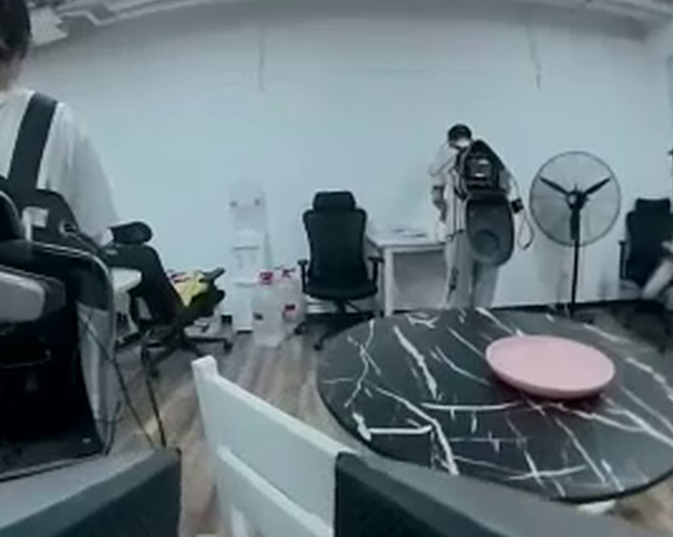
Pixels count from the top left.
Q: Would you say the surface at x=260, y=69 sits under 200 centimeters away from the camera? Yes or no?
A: no
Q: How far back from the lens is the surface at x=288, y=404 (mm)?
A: 1966 millimeters
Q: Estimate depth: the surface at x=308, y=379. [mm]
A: 2256 millimeters
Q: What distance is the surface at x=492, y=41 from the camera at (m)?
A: 3.026 meters
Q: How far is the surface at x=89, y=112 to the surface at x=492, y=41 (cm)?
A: 362.3 centimeters
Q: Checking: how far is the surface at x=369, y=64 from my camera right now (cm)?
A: 299.0 centimeters
